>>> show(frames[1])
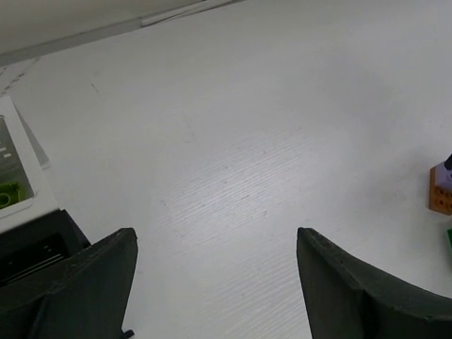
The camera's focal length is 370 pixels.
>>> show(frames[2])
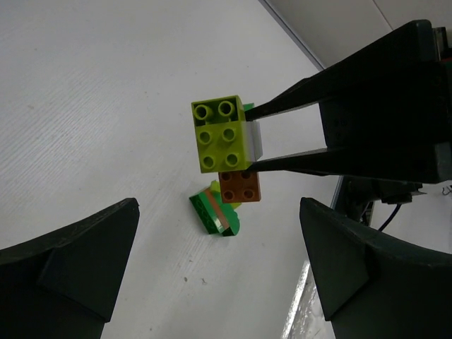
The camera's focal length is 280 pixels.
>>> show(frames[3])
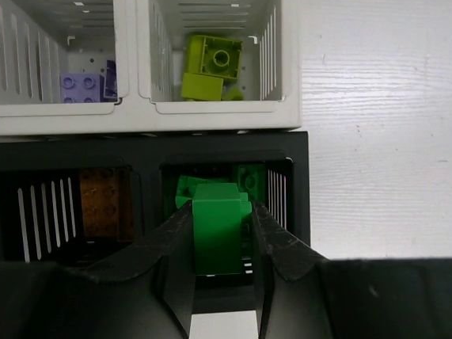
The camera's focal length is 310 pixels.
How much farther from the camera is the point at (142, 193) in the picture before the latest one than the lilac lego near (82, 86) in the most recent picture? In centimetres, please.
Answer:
11.3
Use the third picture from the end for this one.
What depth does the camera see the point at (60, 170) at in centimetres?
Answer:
41.6
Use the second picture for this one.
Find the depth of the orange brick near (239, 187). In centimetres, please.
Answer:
21.9
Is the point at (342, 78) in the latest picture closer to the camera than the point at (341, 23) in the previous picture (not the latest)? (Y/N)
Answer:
Y.
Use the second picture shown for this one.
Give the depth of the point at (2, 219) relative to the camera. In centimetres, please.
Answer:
28.3
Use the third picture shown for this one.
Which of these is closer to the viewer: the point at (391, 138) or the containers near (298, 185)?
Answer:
containers near (298, 185)
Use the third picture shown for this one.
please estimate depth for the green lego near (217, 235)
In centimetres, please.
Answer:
12.2
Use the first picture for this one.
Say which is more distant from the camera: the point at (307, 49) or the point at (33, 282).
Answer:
point at (307, 49)
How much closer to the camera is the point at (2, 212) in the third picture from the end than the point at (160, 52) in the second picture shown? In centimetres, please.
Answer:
17.4
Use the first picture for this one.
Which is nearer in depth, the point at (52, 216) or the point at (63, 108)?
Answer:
point at (52, 216)
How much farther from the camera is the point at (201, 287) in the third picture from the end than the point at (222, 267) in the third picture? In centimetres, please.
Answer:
26.9
